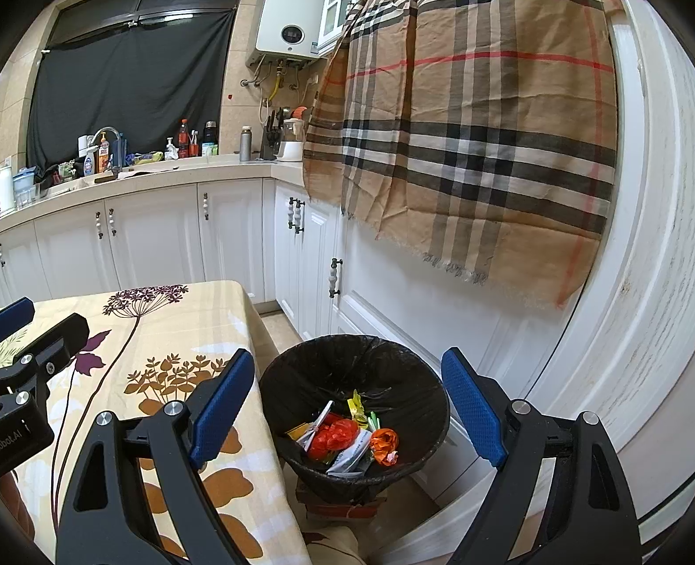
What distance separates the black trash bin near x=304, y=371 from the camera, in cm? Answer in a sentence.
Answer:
Looking through the camera, the black trash bin near x=304, y=371 is about 43.6 centimeters away.
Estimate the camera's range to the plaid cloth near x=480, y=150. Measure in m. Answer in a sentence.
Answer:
The plaid cloth near x=480, y=150 has a depth from the camera of 0.282 meters.
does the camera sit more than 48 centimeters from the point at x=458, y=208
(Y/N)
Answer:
N.
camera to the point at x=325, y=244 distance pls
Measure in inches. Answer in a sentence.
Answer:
In this image, the depth of the point at x=325, y=244 is roughly 31.2 inches.
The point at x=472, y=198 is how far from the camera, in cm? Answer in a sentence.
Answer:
From where the picture was taken, the point at x=472, y=198 is about 31.1 centimeters away.
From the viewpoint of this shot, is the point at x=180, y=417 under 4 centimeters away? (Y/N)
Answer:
N.
